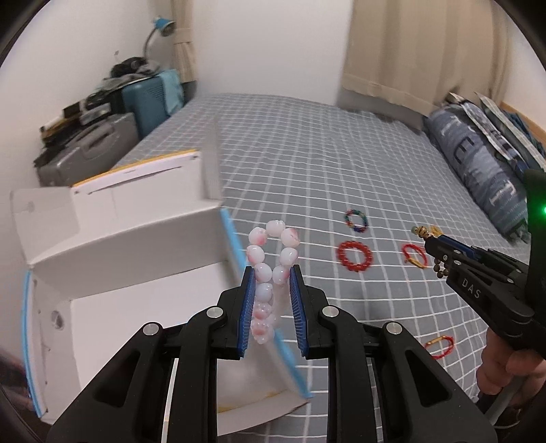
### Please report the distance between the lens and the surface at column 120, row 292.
About 26.6 cm

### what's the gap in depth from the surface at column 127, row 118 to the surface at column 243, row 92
About 41.4 cm

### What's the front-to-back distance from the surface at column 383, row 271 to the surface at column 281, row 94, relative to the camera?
About 68.6 cm

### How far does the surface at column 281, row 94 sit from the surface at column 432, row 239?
About 114.9 cm

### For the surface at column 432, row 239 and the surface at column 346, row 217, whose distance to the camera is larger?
The surface at column 346, row 217

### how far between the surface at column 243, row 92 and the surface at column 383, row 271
About 115.9 cm

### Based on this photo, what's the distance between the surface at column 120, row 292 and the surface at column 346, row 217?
About 47.5 cm

